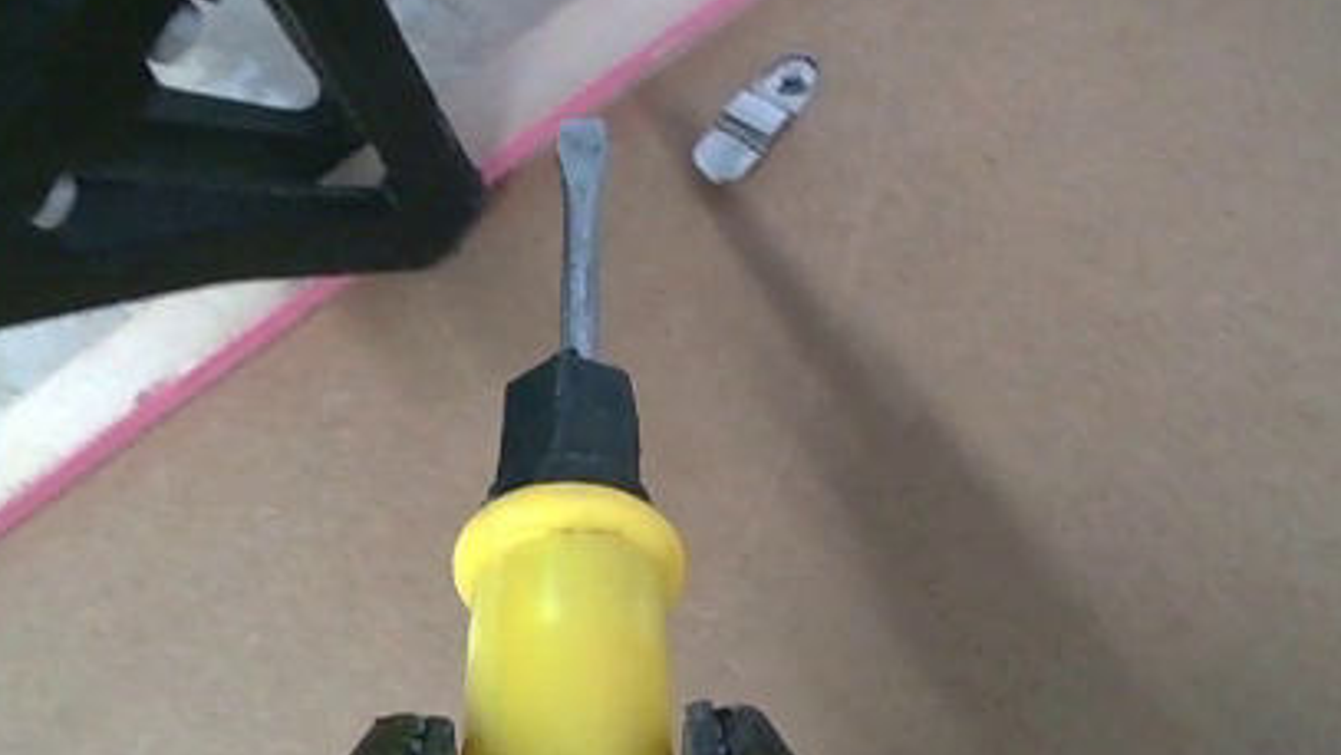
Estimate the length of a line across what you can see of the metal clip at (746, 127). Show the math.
True span ≈ 2.3 cm
Edges: (705, 178), (806, 56)
Span in pixels = √((806 - 705)² + (178 - 56)²) = 158 px
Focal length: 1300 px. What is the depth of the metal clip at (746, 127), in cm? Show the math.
Depth = focal length · true span / span in pixels = 1300 · 2.3 / 158 = 18.9 cm
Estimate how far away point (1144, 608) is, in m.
0.145
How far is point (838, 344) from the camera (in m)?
0.164
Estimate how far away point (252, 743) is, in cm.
16.6
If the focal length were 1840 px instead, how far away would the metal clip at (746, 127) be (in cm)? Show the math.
Depth = focal length · true span / span in pixels = 1840 · 2.3 / 158 = 26.8 cm
